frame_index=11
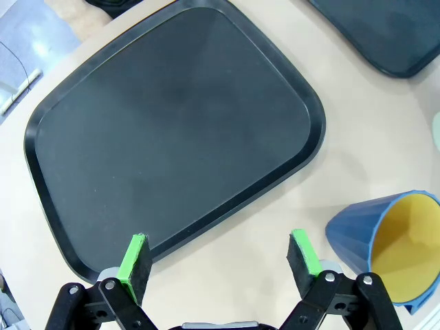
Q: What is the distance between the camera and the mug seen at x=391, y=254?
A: 17.7 cm
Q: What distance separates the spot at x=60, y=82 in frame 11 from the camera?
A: 28.2 cm
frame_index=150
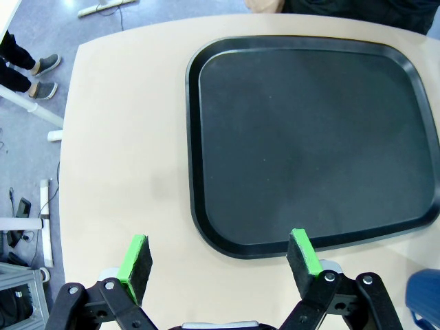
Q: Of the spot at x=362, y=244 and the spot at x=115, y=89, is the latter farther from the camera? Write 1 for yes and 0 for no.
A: 1
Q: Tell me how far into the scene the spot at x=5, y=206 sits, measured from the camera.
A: 120.2 cm
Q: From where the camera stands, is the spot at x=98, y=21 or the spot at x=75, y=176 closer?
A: the spot at x=75, y=176
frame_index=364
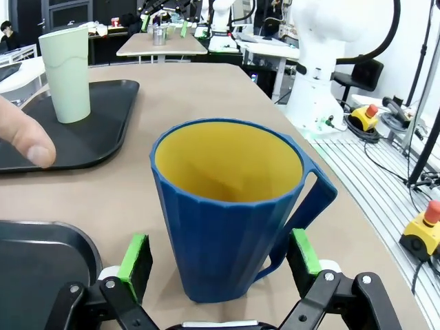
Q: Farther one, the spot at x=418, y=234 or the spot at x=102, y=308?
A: the spot at x=418, y=234
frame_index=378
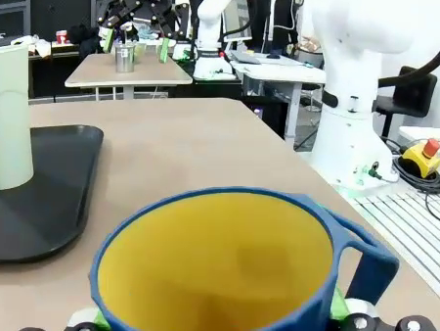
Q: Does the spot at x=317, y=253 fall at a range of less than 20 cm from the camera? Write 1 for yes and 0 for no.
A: 1
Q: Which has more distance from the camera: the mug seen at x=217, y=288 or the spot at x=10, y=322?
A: the spot at x=10, y=322
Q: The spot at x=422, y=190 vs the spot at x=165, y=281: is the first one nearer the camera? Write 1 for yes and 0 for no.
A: 0
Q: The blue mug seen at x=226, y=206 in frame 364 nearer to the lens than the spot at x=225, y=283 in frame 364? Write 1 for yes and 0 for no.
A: 1
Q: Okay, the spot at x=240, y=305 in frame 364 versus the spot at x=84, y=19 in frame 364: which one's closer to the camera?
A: the spot at x=240, y=305 in frame 364
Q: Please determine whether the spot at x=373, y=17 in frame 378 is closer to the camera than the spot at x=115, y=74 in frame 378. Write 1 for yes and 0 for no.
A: 1
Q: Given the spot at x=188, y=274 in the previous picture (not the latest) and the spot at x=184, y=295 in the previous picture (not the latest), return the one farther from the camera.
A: the spot at x=184, y=295 in the previous picture (not the latest)
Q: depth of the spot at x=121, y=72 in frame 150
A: 30.4 cm
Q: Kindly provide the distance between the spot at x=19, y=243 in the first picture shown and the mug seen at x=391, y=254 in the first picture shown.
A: 46.4 cm
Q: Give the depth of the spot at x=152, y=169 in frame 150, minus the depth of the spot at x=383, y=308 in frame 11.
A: 21.3 cm
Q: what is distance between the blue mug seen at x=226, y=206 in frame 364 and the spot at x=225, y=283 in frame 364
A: 7.5 cm
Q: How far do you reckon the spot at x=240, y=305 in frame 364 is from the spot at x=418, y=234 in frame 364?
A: 40.3 cm
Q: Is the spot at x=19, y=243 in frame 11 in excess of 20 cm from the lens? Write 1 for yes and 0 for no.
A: 1
